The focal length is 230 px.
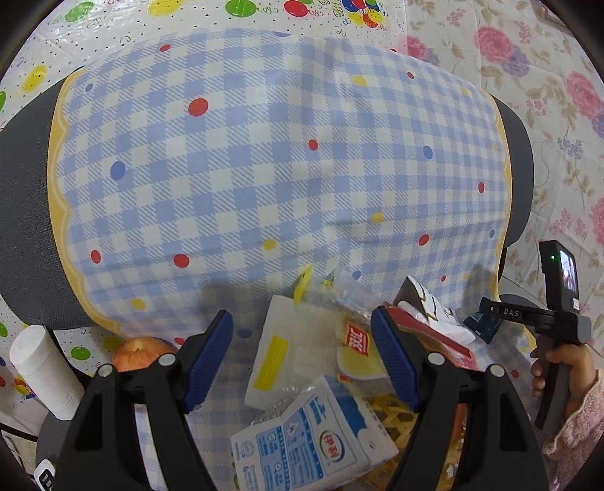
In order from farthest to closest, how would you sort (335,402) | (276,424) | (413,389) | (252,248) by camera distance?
(252,248) → (276,424) → (335,402) → (413,389)

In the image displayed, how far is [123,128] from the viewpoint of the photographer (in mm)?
118

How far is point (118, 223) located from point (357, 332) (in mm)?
190

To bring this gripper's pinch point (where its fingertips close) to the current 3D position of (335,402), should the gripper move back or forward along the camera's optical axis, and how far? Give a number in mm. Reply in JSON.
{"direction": "back", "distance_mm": 22}

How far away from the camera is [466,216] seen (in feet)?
0.803

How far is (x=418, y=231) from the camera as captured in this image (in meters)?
0.235

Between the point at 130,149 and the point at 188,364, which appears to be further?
the point at 130,149

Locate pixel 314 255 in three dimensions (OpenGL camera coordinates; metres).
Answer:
(0.012, 0.000, -0.210)

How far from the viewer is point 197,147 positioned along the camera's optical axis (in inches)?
5.50

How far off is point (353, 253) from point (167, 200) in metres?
0.176

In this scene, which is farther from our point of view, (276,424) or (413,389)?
(276,424)

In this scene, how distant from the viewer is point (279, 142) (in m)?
0.157

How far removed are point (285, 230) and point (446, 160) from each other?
0.662ft

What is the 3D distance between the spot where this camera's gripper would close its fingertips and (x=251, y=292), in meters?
0.078

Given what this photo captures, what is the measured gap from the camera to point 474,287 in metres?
0.302

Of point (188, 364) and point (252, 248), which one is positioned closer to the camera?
point (188, 364)

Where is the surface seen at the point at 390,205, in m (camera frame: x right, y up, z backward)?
(0.088, 0.049, -0.214)

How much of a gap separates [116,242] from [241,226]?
0.106m

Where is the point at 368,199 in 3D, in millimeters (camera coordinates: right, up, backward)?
(62, 51, -207)

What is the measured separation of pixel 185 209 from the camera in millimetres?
151

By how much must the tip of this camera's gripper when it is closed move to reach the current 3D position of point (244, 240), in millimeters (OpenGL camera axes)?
(-43, 46, -42)

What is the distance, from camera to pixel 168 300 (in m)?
0.178

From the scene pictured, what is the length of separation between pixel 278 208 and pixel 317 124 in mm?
79

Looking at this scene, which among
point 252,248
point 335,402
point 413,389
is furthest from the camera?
point 252,248

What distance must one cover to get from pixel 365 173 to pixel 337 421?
0.194 meters

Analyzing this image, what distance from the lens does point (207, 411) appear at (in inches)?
7.13

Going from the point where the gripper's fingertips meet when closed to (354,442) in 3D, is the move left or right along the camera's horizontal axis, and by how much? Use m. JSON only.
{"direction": "right", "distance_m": 0.027}
